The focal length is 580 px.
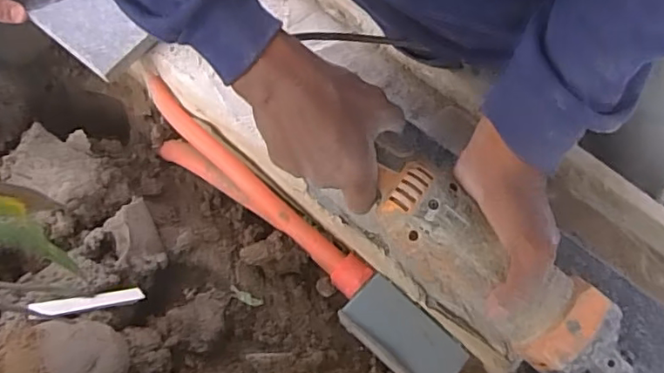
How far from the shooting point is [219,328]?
23.75 inches

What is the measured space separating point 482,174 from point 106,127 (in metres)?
0.463

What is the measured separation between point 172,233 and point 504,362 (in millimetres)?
359

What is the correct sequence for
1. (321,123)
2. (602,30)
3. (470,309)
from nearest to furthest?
(602,30), (321,123), (470,309)

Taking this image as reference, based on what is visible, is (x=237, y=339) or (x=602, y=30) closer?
(x=602, y=30)

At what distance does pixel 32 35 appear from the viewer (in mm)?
665

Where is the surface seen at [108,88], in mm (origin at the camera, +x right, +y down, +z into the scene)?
(-263, -116, 684)

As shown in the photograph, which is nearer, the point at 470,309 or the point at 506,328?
the point at 506,328

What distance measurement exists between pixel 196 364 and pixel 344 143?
320 millimetres

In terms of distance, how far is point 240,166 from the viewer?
0.587 m

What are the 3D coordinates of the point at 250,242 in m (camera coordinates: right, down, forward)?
(-0.089, 0.061, 0.631)

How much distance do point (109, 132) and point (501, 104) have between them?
1.572 feet

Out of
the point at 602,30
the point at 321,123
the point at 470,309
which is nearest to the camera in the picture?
the point at 602,30

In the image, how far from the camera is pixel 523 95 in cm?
38.5

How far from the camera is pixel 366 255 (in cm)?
53.4

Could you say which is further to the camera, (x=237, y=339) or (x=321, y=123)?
(x=237, y=339)

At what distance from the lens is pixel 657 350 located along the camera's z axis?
1.591 feet

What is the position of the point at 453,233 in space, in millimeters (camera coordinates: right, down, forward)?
(88, 34, 418)

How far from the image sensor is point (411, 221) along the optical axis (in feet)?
1.397

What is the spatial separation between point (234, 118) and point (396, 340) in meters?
0.259

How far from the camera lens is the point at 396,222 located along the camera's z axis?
43.2cm

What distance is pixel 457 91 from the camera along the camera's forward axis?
22.11 inches

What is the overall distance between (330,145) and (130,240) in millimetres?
293
